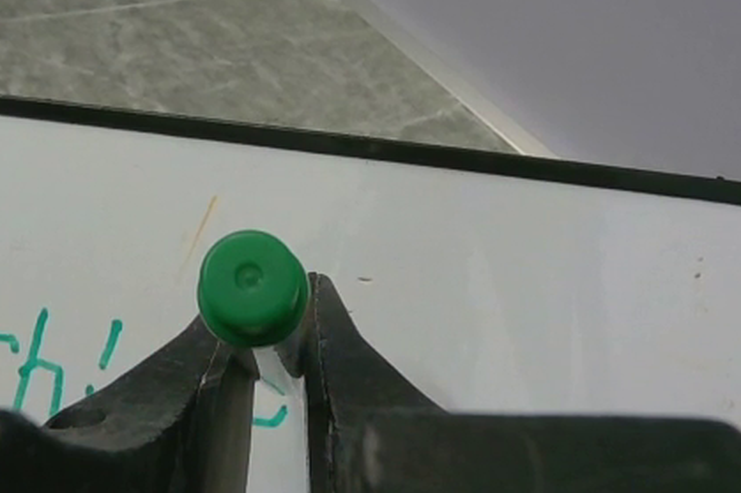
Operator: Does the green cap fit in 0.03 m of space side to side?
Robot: Yes
